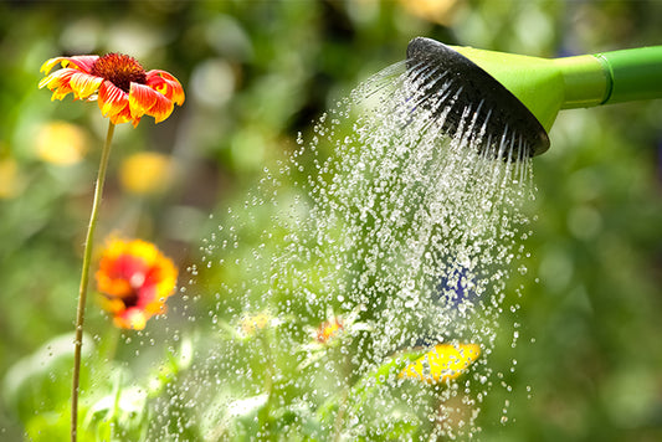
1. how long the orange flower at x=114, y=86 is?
Approx. 64 millimetres.
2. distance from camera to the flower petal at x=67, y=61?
Approx. 537 millimetres.
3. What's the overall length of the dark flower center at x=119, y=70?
Approx. 25 millimetres.
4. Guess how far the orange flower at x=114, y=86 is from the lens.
Approx. 534 millimetres.
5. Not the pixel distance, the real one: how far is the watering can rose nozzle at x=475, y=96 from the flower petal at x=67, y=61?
Approx. 183 millimetres.
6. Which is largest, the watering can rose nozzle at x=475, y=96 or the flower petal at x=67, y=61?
The watering can rose nozzle.
